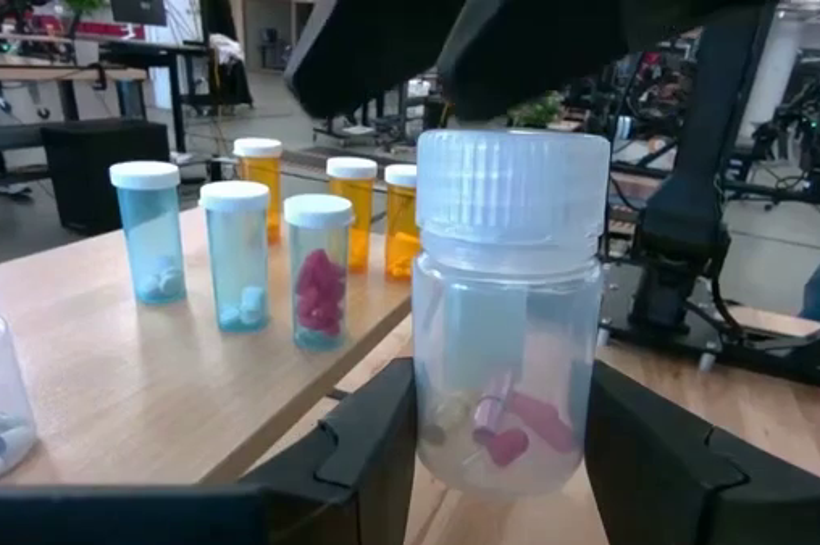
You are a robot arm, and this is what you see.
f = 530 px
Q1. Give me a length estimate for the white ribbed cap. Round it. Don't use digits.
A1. Three centimetres.

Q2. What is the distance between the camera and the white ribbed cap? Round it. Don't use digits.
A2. Eight centimetres.

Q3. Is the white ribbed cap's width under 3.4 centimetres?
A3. Yes.

